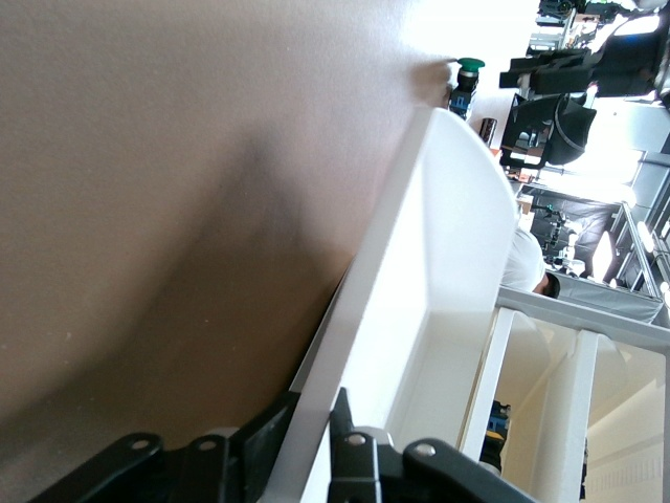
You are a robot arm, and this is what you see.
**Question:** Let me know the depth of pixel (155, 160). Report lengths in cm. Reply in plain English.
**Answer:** From the viewpoint of this photo, pixel (155, 160) is 17.0 cm away.

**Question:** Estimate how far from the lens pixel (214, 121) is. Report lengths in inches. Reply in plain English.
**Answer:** The distance between the lens and pixel (214, 121) is 7.6 in.

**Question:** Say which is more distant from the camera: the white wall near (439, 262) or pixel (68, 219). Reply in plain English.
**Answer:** Given the white wall near (439, 262) and pixel (68, 219), the farther one from the lens is the white wall near (439, 262).

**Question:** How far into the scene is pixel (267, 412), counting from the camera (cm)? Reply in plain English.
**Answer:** In camera coordinates, pixel (267, 412) has a depth of 13.9 cm.

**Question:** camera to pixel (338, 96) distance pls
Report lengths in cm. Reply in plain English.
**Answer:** Pixel (338, 96) sits 29.3 cm from the camera.

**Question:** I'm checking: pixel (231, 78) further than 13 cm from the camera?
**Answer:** Yes

